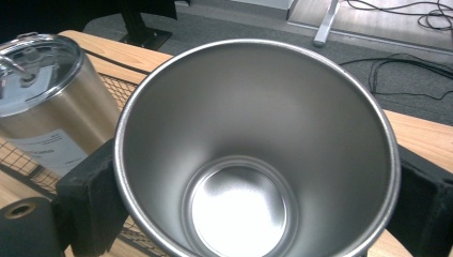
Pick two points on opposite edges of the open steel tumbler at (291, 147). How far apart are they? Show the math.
Physical span ≈ 7.9 cm
Edges: (114, 147), (396, 147)
Apparent span = 396 − 114 = 282 px
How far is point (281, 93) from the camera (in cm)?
9.4
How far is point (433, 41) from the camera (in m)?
1.426
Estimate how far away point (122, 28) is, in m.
1.636
